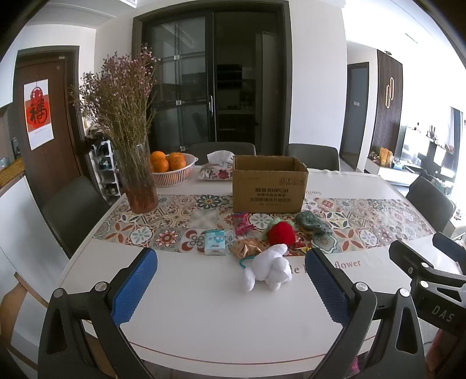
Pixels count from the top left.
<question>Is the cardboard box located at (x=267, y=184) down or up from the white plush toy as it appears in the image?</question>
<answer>Up.</answer>
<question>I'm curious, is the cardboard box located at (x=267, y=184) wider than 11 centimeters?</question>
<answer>Yes.</answer>
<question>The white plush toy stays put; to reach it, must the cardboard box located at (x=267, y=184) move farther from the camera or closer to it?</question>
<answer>Closer.</answer>
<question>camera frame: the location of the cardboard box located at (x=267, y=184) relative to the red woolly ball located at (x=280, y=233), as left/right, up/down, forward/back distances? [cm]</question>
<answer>Left 1.6 centimeters, up 13.1 centimeters and forward 9.2 centimeters.</answer>
